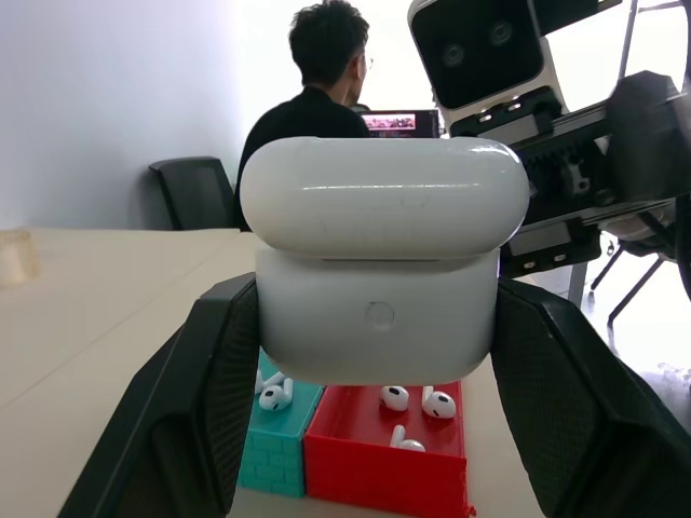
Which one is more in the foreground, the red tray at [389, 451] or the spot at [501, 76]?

the spot at [501, 76]

